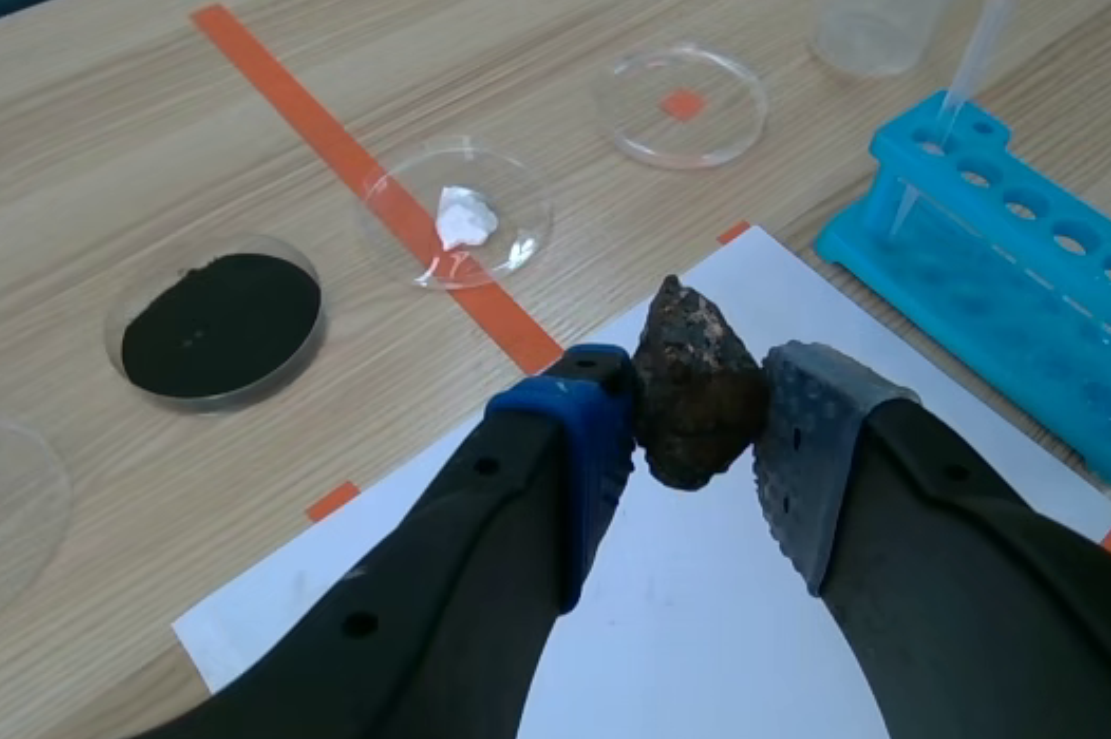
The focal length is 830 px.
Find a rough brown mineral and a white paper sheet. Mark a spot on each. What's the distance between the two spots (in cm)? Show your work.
Rough brown mineral: at (702, 406), depth ~ 13.1 cm
White paper sheet: at (702, 702), depth ~ 27.4 cm
Offset across the image ~ 10.3 cm
Depth offset = 27.4 - 13.1 = 14.3 cm
Distance = sqrt(offset across the image**2 + depth offset**2) = sqrt(10.3**2 + 14.3**2) = 17.6 cm
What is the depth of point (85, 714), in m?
0.262
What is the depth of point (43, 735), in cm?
25.9
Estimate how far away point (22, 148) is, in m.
0.394
